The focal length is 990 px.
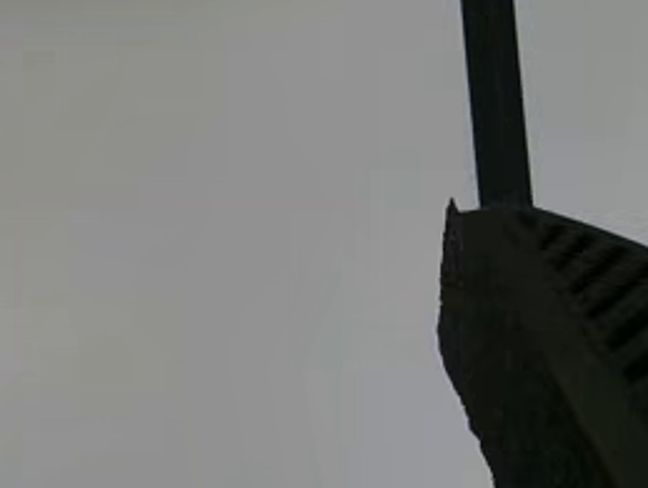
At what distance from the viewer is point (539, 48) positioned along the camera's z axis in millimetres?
340

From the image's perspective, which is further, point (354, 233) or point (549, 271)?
point (354, 233)

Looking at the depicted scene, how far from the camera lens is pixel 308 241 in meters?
0.326

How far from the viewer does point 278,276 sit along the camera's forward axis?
1.064 ft

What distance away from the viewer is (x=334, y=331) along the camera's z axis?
1.071 ft

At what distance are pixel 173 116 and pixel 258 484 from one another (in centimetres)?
12.2

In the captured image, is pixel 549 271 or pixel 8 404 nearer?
pixel 549 271

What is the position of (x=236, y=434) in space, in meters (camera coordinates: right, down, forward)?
(-0.029, 0.061, 0.321)

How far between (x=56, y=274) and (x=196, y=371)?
55 millimetres

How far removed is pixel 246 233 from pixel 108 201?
0.152ft

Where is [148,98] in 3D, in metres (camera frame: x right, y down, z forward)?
(-0.058, -0.048, 0.320)

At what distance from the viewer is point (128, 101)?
0.319 metres

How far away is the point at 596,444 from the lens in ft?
0.268

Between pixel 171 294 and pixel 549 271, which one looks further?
pixel 171 294

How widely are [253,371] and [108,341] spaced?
4.8 centimetres

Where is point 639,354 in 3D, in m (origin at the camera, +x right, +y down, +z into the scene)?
(0.027, 0.009, 0.091)

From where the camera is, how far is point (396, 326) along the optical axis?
329mm

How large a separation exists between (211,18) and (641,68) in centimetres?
14.6

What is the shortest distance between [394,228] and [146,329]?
3.44 inches

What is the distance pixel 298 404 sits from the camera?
324 millimetres

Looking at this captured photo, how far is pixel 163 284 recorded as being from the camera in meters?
0.319
